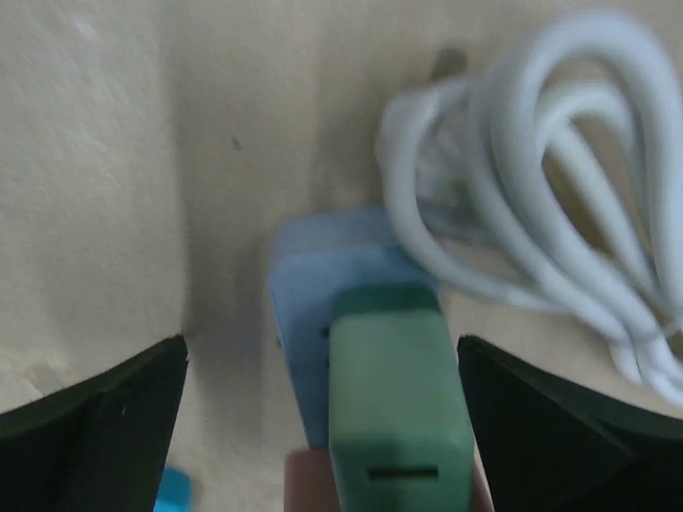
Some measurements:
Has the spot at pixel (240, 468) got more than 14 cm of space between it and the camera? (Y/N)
Y.

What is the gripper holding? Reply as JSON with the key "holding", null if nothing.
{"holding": null}

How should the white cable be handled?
Lift it gently by the whole bundle so that the loops don't snag or pull loose.

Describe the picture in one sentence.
Two dark gripper fingers are either side of a green block, with a blue-grey block, a brownish block and a coiled white cable nearby on a beige surface.

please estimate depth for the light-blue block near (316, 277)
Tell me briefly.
Maybe 11.6 cm.

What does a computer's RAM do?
Temporarily stores data in use

